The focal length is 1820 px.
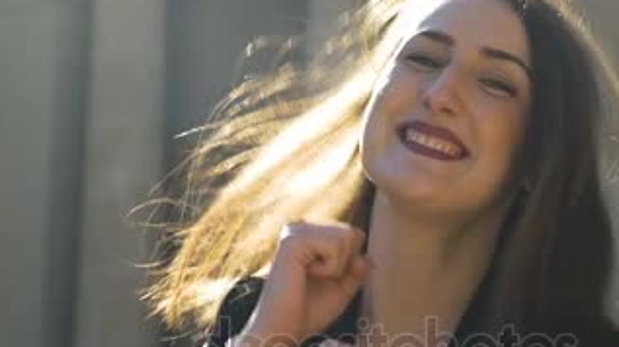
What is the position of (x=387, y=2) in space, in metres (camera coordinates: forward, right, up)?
(3.46, 0.15, 0.32)

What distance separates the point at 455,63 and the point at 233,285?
1.85 ft

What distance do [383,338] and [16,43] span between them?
25.1m

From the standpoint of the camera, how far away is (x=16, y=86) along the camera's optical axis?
27.3 metres

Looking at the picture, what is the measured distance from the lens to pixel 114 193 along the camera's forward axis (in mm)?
24758

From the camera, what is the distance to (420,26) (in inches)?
115

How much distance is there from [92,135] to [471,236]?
892 inches

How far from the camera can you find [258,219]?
3299 millimetres

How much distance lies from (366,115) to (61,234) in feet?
79.2

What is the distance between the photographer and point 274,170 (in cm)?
331

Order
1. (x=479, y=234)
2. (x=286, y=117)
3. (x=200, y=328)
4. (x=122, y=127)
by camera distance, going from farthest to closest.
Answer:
(x=122, y=127), (x=286, y=117), (x=200, y=328), (x=479, y=234)

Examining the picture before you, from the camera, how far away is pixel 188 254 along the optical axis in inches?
131

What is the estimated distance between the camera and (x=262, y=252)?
321cm

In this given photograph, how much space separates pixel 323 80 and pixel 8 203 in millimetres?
22906

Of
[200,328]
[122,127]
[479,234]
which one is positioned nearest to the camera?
[479,234]

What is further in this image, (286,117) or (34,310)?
(34,310)

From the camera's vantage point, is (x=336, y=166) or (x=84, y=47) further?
(x=84, y=47)

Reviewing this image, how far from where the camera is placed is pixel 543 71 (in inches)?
114

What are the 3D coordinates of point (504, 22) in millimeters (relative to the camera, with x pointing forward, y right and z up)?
(2899, 312, 242)

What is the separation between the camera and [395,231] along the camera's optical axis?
2.87 meters

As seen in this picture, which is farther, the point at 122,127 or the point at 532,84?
the point at 122,127

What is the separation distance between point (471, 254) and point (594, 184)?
22cm

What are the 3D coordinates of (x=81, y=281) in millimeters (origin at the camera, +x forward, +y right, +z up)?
(25087, -3139, -1492)
